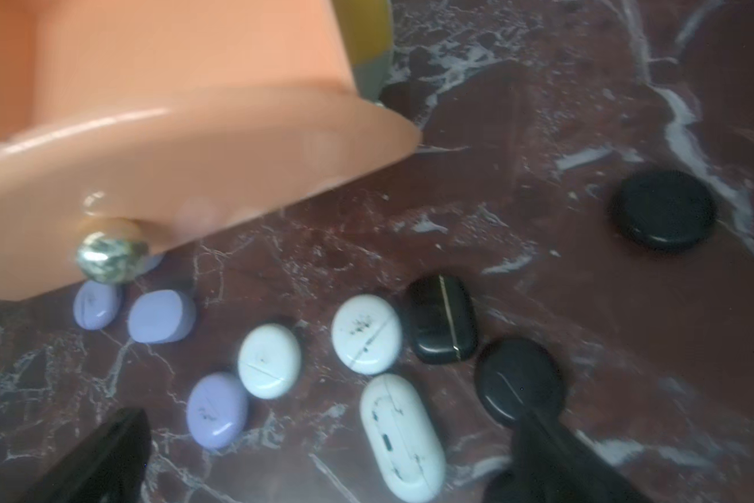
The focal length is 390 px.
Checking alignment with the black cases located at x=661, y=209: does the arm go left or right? I'd say right.
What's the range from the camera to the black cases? Estimated at 23.0 cm.
